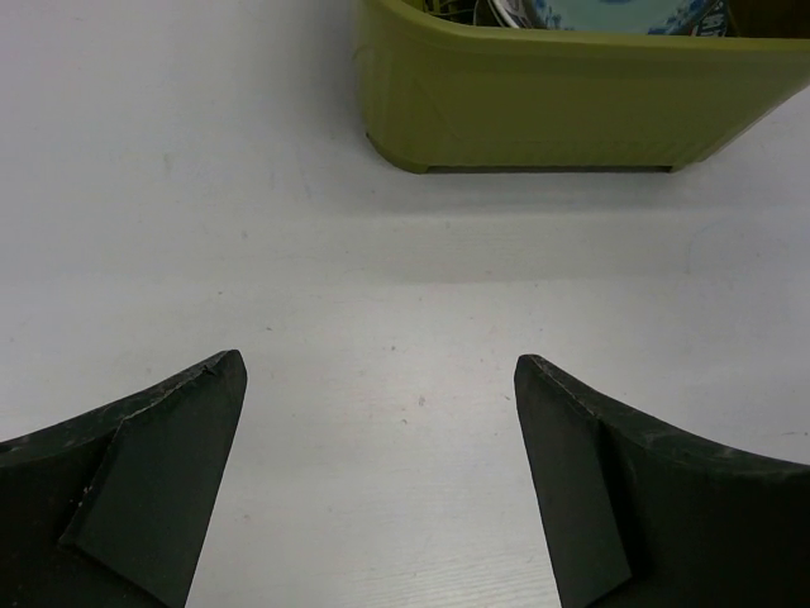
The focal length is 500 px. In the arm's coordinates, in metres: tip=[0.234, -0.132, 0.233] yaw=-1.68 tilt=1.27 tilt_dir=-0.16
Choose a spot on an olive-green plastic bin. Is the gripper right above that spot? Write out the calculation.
Olive-green plastic bin: pixel (453, 94)
Going straight down, the gripper lands at: (340, 448)
Error right in the picture ≈ 0.058 m
Error up in the picture ≈ 0.212 m
Picture right, in the arm's axes = (cos(yaw), sin(yaw)) = (cos(-1.68), sin(-1.68)) = (-0.109, -0.994)
Picture up, in the arm's axes = (-sin(yaw), cos(yaw)) = (0.994, -0.109)
Move = error right × picture right + error up × picture up = 0.058 × (-0.109, -0.994) + 0.212 × (0.994, -0.109) = (0.204, -0.081) m
Goal = tip + move = (0.234, -0.132) + (0.204, -0.081) = (0.438, -0.213) m
Length of the move = √(0.204² + (-0.081)²) = 0.219 m
Lined up (within 0.02 m)? 0.219 ≥ 0.02, so no
